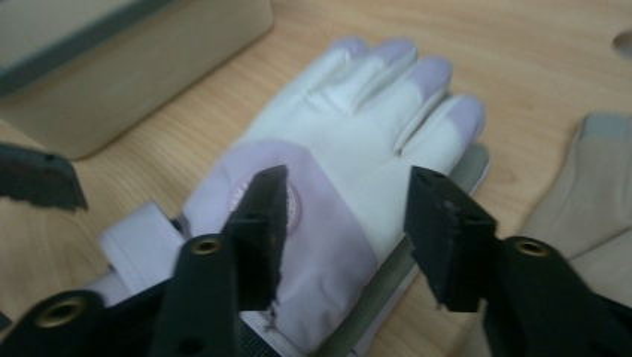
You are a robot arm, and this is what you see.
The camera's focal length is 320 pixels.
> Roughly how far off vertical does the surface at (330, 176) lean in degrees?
approx. 80°
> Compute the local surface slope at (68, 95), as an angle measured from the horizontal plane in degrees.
approx. 86°
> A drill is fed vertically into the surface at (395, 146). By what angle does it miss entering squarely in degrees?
approx. 40°
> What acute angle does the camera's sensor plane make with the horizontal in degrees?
approx. 36°
